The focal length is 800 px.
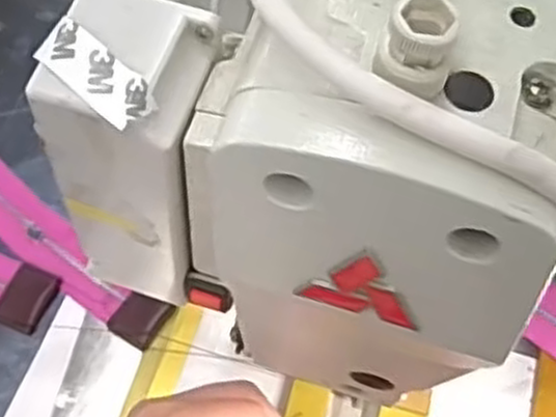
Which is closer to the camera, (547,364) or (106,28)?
(106,28)

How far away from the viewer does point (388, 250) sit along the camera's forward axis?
22.5 cm

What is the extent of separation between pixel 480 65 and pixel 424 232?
0.047 m

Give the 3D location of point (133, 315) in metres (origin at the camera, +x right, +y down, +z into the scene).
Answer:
(-0.079, 0.058, 0.442)

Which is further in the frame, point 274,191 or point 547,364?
point 547,364

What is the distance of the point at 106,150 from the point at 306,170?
0.062m

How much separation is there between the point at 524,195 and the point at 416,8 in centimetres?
5.3

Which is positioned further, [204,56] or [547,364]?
[547,364]

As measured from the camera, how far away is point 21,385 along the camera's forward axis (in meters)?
0.426

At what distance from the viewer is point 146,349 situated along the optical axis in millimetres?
437

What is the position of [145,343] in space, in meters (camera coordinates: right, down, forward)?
(-0.072, 0.073, 0.438)

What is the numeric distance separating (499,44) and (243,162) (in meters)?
0.077

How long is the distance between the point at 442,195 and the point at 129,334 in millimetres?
277

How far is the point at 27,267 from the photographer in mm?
454

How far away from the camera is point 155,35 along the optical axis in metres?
0.229

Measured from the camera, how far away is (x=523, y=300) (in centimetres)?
22.4

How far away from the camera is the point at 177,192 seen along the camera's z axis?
0.828 ft

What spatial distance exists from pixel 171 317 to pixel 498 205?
278 millimetres

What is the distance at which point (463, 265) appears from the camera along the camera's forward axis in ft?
0.713

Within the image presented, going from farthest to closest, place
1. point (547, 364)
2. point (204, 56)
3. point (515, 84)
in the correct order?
point (547, 364) → point (204, 56) → point (515, 84)

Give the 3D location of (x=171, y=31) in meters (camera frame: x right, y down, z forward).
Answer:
(-0.031, -0.052, 0.231)

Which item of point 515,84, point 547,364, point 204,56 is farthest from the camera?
point 547,364

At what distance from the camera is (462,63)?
213 millimetres
